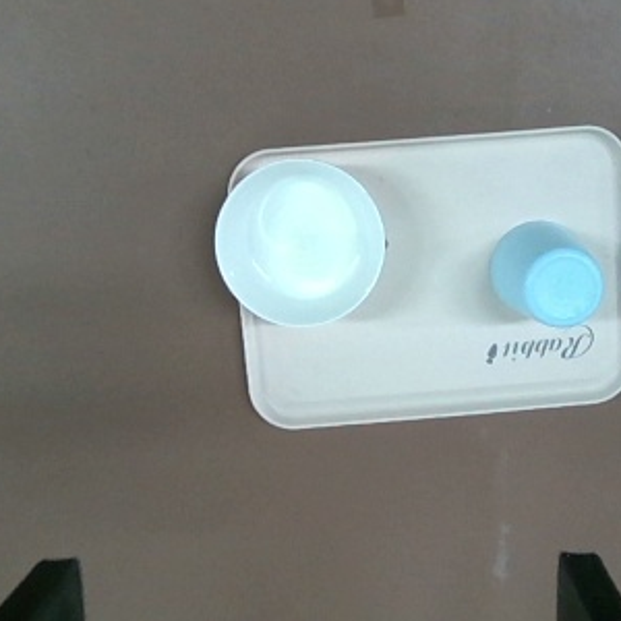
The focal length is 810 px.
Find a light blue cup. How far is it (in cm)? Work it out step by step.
Location: (545, 278)
Edge pixels: (514, 309), (579, 244)
Apparent size = √((579 - 514)² + (309 - 244)²) = 92 px
Physical size ≈ 6.4 cm
Depth = focal length × physical size / apparent size = 810 × 6.4 / 92 = 56.3 cm
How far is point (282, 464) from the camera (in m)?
0.646
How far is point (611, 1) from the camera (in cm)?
59.7
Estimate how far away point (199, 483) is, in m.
0.646
